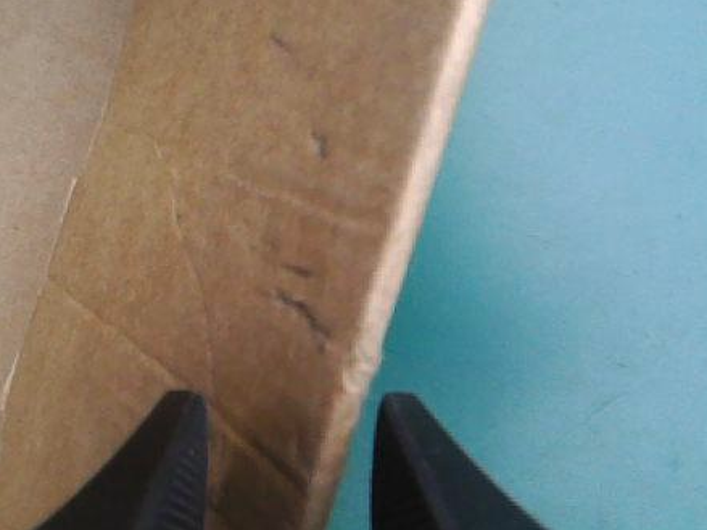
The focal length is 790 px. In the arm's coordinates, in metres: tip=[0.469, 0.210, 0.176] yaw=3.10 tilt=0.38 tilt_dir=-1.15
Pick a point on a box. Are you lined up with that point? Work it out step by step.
Box: at (50, 58)
Going straight down, the gripper lands at: (289, 448)
Offset right in the image ~ -0.083 m
Offset up in the image ~ 0.079 m
Image right, in the arm's axes = (cos(yaw), sin(yaw)) = (cos(3.10), sin(3.10)) = (-0.999, 0.042)
Image up, in the arm's axes = (-sin(yaw), cos(yaw)) = (-0.042, -0.999)
Move = offset right * image right + offset up * image up = -0.083 * (-0.999, 0.042) + 0.079 * (-0.042, -0.999) = (0.080, -0.082) m
Goal = tip + move = (0.469, 0.210) + (0.080, -0.082) = (0.549, 0.128) m
Length of the move = sqrt(0.080**2 + (-0.082)**2) = 0.115 m
Lined up (within 0.02 m)? 0.115 >= 0.02, so no
